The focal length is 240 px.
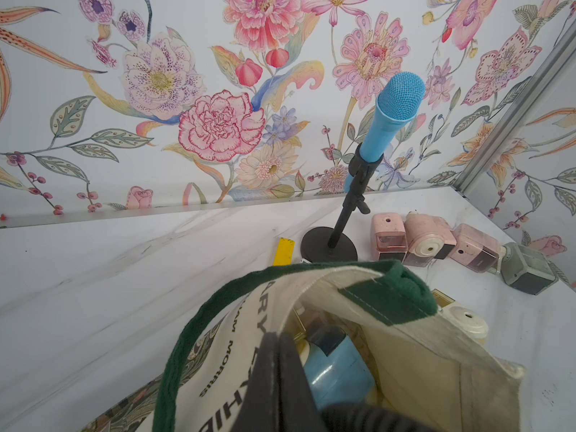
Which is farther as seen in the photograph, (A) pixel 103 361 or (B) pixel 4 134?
(B) pixel 4 134

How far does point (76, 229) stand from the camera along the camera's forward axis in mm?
409

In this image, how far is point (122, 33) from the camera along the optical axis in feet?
1.015

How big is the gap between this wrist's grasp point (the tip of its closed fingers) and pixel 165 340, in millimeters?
297

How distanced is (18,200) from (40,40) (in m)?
0.269

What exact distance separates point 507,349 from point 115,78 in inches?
28.34

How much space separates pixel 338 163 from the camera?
0.584 meters

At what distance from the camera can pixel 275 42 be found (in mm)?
376

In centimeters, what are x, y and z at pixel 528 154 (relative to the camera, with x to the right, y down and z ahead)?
(62.2, -14.9, 64.8)

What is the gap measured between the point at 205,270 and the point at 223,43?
0.334 metres

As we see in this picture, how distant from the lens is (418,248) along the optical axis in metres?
0.448

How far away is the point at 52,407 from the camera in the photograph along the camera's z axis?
0.841ft

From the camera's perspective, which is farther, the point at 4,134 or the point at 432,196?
the point at 432,196

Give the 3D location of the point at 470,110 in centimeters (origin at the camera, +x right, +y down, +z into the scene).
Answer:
(45.1, -24.5, 61.2)

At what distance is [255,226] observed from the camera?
49.2 centimetres

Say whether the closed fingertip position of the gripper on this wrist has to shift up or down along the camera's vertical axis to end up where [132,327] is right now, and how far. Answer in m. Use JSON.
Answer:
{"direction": "down", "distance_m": 0.093}

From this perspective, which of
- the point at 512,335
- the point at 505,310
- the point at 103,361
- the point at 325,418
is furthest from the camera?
the point at 505,310

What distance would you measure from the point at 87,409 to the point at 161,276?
0.535 feet

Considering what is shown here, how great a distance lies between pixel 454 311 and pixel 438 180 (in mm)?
523

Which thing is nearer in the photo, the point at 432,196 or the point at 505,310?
the point at 505,310

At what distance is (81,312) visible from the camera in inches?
12.76

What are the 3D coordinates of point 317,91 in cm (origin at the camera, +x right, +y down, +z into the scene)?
(5.4, -21.7, 44.9)

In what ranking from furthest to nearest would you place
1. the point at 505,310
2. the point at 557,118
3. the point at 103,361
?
the point at 557,118, the point at 505,310, the point at 103,361

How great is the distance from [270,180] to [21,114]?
41.0 cm

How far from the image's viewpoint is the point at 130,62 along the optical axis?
33.2cm

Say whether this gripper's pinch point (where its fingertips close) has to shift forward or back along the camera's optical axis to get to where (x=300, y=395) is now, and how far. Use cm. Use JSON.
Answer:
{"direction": "back", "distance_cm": 2.9}

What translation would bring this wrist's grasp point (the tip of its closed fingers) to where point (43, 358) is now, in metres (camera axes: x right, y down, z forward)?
(-0.290, 0.112, 0.186)
